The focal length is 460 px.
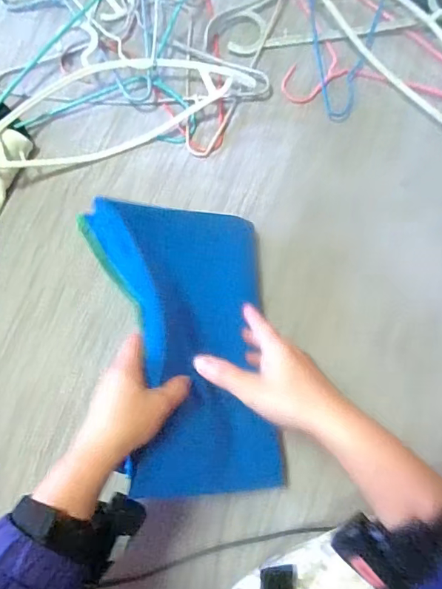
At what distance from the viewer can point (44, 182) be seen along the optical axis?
2.109 feet

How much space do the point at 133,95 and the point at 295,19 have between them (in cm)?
25.2

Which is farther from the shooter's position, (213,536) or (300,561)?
(213,536)

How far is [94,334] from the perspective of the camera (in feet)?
1.84

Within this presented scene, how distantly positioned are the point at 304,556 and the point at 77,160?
1.875ft

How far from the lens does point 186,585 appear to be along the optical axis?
1.571ft

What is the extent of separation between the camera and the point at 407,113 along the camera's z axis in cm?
66.6

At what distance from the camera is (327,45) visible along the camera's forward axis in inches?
26.92

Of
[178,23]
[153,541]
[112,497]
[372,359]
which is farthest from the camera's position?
[178,23]

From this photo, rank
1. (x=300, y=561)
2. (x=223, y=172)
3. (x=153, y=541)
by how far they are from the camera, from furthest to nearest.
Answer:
(x=223, y=172)
(x=153, y=541)
(x=300, y=561)

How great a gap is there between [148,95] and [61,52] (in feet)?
0.44

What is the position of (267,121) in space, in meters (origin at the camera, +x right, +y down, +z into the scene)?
(0.064, -0.228, 0.647)

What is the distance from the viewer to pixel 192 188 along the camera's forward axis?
0.63 meters

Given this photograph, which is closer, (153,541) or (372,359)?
(153,541)

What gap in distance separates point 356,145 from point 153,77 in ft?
0.96

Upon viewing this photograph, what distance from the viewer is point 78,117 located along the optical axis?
67.1 cm

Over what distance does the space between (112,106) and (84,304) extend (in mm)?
286

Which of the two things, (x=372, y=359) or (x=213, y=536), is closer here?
(x=213, y=536)

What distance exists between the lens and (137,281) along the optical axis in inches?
17.02

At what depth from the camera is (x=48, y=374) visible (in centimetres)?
54.7

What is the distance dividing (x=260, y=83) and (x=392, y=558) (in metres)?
0.59

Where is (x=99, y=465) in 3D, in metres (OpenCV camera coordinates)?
(-0.094, 0.133, 0.342)

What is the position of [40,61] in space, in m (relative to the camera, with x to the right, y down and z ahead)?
(-0.244, -0.312, 0.682)
